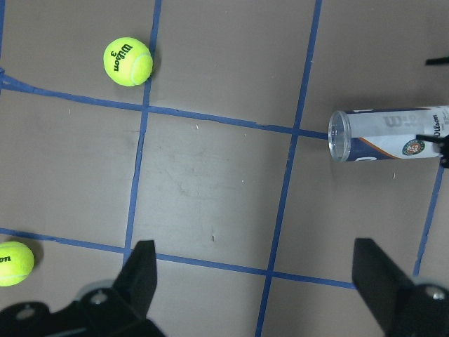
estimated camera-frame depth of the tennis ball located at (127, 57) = 0.438 meters
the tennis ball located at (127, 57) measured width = 0.065 meters
